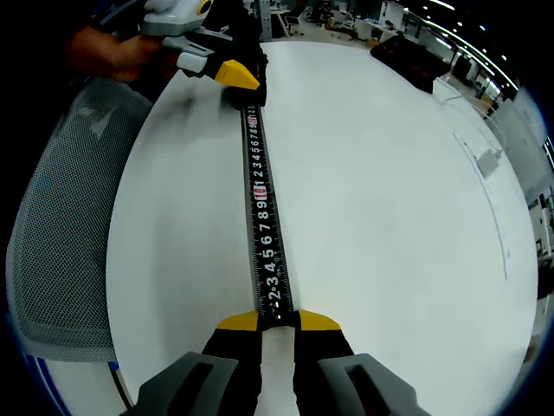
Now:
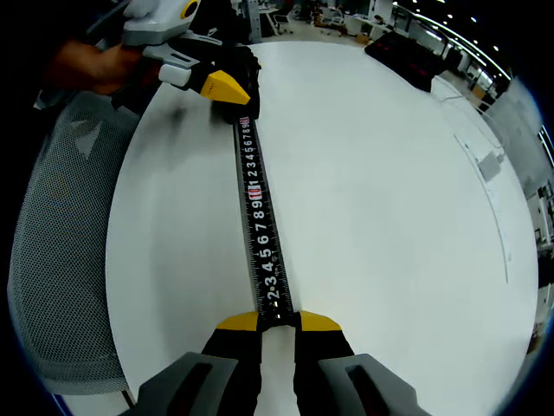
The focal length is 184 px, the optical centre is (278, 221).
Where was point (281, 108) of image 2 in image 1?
[286, 101]
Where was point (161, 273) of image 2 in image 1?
[161, 242]
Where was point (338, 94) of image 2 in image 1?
[341, 92]
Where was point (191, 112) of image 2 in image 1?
[201, 101]
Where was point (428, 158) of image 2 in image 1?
[425, 153]
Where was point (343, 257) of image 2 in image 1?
[336, 233]
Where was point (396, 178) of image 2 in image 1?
[391, 167]
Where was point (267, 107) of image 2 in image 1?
[273, 102]
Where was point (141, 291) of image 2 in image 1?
[139, 260]
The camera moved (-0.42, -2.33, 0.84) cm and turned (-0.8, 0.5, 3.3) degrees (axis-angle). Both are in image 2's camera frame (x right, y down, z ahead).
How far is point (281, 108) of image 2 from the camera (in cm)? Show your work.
Same point in image 1: (286, 101)
Lens distortion: too large to triangulate
Depth by eye: about 19.6 cm
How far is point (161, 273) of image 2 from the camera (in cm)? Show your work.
Same point in image 1: (161, 242)
Lens distortion: too large to triangulate
Depth by eye: about 13.8 cm
